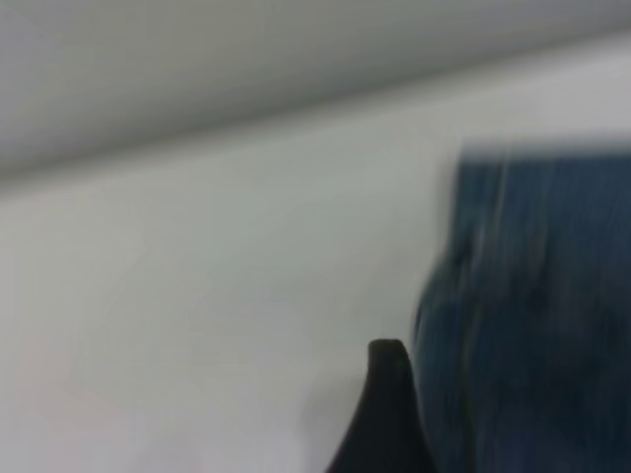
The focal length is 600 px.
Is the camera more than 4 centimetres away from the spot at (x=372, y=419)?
yes
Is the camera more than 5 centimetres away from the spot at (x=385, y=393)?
yes
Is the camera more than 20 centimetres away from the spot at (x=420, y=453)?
no
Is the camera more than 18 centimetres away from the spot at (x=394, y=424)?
no
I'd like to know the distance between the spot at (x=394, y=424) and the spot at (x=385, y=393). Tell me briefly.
distance from the spot at (x=394, y=424) to the spot at (x=385, y=393) is roughly 9 millimetres
